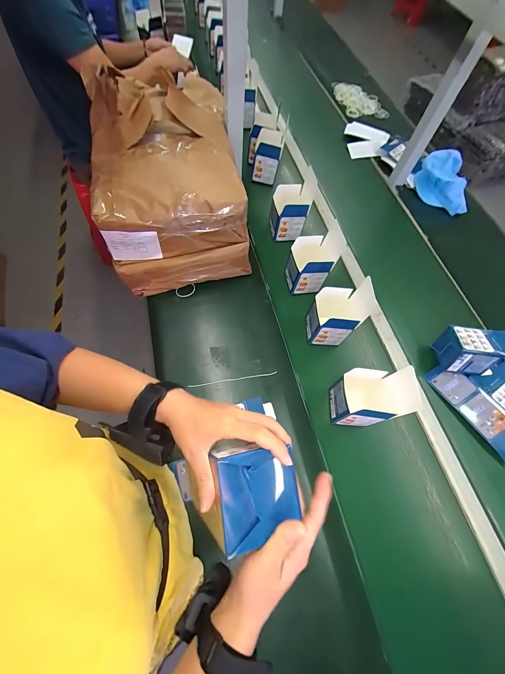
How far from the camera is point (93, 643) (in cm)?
16.3

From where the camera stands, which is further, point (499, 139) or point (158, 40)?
point (499, 139)

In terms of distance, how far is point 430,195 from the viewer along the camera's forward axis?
0.914 meters

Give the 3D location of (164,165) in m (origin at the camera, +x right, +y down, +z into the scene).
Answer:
(-0.184, -0.357, 0.579)

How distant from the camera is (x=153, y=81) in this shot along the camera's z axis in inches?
26.14

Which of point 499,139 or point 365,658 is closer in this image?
point 365,658

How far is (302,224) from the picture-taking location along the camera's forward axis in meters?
0.775

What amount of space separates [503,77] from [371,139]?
51.60 inches

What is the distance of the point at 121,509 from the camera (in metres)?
0.231

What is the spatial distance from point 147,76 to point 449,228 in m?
0.972

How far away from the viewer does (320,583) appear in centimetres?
49.8

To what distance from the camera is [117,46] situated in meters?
0.940

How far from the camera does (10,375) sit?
0.255 meters

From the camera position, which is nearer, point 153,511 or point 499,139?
point 153,511

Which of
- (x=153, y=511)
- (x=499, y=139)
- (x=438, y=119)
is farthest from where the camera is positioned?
(x=499, y=139)

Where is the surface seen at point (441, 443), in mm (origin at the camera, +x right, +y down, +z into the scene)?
(404, 231, 595)

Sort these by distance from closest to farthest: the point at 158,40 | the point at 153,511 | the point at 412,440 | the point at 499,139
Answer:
the point at 153,511 → the point at 412,440 → the point at 158,40 → the point at 499,139

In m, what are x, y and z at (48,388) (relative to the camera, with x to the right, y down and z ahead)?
(-0.226, 0.057, 0.301)

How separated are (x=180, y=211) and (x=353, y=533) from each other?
0.763 metres

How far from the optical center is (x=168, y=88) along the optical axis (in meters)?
0.605

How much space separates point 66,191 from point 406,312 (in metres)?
1.981

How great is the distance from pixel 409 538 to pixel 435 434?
214 mm

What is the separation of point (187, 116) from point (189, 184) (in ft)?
0.757
